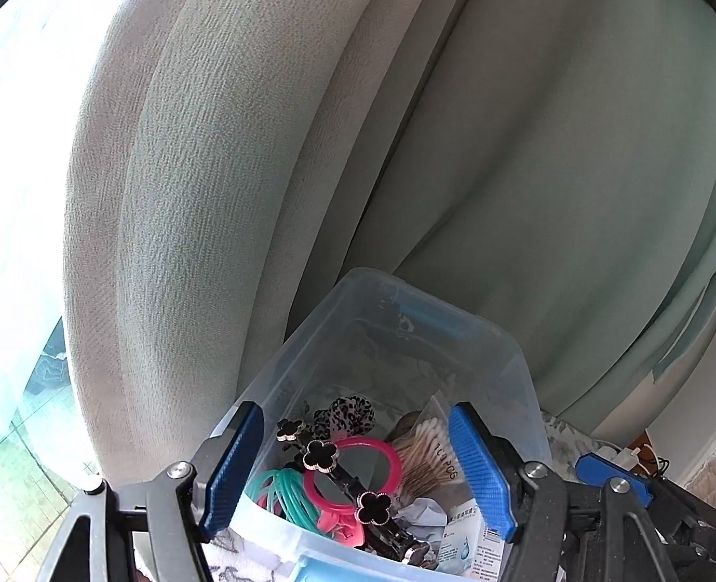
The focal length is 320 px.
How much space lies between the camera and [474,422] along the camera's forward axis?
0.095m

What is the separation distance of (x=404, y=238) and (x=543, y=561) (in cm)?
35.6

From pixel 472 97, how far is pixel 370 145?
0.421ft

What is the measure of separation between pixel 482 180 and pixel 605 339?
282mm

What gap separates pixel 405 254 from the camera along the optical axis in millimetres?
382

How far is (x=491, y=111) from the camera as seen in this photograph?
28.8cm

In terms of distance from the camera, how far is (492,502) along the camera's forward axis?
0.067 metres

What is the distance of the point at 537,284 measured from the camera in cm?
35.0

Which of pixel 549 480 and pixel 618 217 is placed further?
pixel 618 217

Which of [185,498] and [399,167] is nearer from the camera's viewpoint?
[185,498]

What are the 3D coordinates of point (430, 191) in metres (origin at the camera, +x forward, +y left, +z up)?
(0.343, -0.081, 0.113)

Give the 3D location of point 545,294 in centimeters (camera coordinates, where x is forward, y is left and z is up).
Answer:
(35.1, -23.6, 0.1)

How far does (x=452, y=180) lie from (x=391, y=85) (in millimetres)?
126

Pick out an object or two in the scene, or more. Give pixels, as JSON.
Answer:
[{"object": "black clover headband", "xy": [325, 455]}, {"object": "leopard-print scrunchie", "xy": [351, 414]}, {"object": "pink hand mirror", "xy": [351, 471]}]

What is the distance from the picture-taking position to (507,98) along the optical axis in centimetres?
27.7

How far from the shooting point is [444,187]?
337 mm

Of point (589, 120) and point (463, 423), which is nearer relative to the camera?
point (463, 423)

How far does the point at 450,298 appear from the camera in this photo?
392mm
